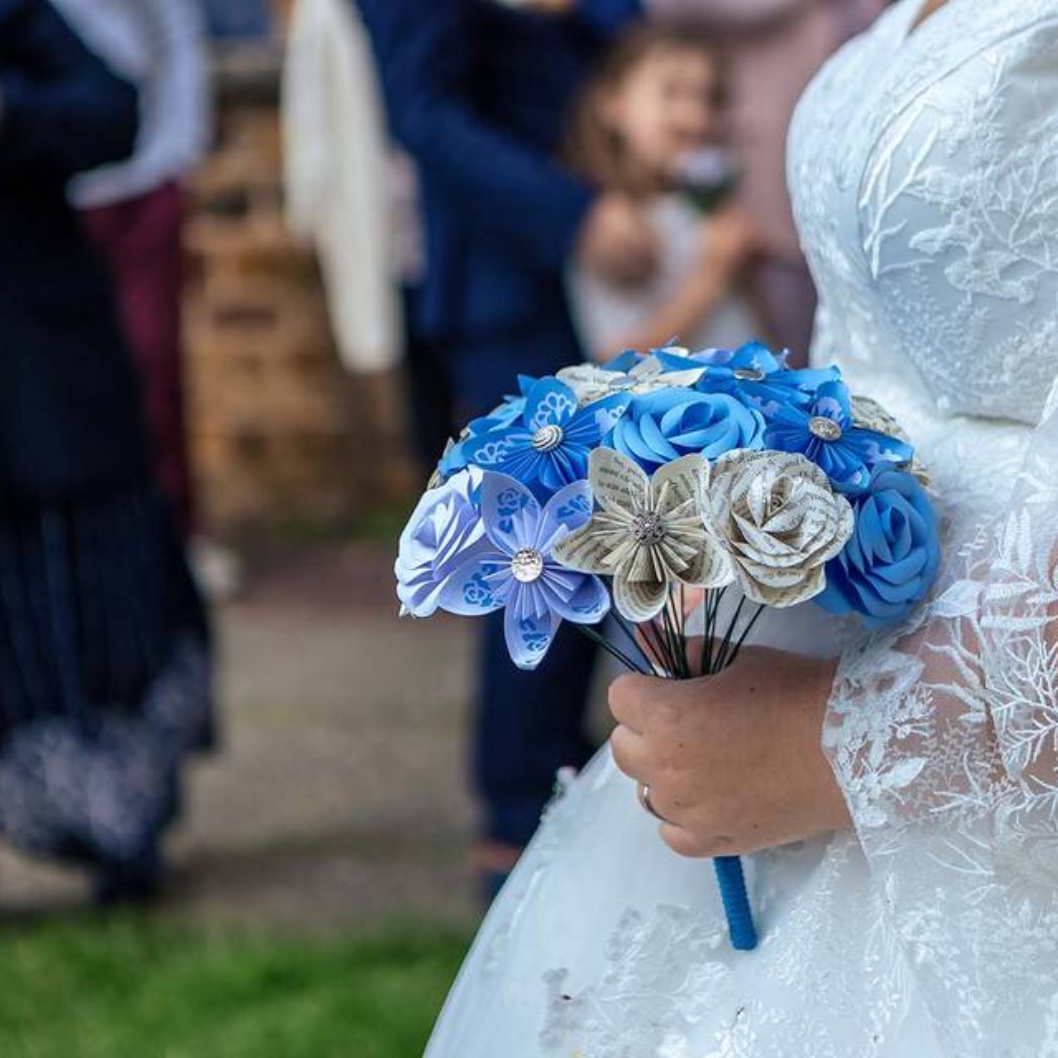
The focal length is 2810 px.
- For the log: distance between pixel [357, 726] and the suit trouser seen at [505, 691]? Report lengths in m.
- 1.20 m
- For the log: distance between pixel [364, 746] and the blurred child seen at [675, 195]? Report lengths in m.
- 1.56 m
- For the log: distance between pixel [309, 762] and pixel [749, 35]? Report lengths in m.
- 1.72 m
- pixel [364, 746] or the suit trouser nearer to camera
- The suit trouser
